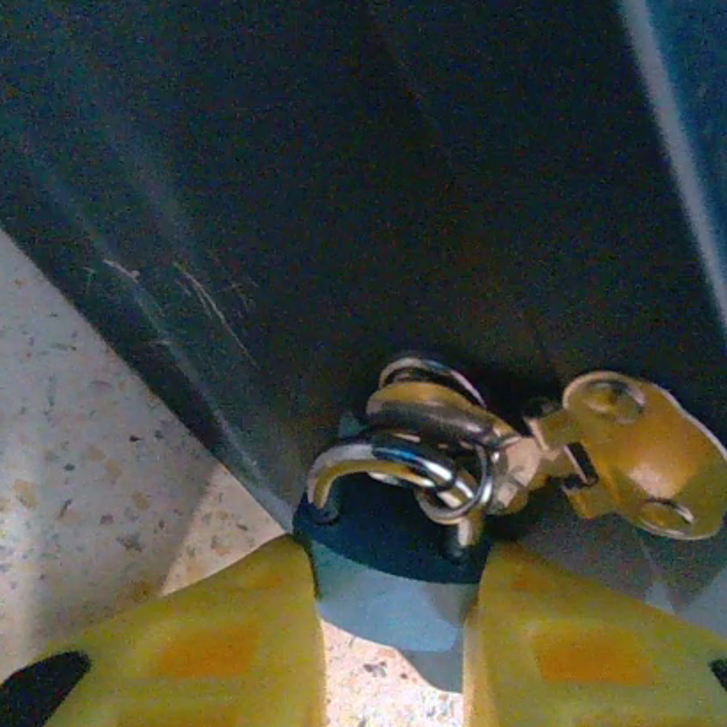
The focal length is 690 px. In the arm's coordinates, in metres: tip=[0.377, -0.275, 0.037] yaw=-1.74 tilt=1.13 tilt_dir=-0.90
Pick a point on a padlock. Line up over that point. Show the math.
Padlock: at (391, 524)
Where the gripper would land: (396, 584)
Error right in the image ≈ -0.011 m
Error up in the image ≈ 0.008 m
Image right, in the arm's axes = (cos(yaw), sin(yaw)) = (cos(-1.74), sin(-1.74)) = (-0.168, -0.986)
Image up, in the arm's axes = (-sin(yaw), cos(yaw)) = (0.986, -0.168)
Move = error right × image right + error up × image up = -0.011 × (-0.168, -0.986) + 0.008 × (0.986, -0.168) = (0.010, 0.010) m
Target = tip + move = (0.377, -0.275) + (0.010, 0.010) = (0.387, -0.265) m
Length of the move = √(0.010² + 0.010²) = 0.014 m
Lined up to begin with (within 0.02 m)? 0.014 < 0.02, so yes
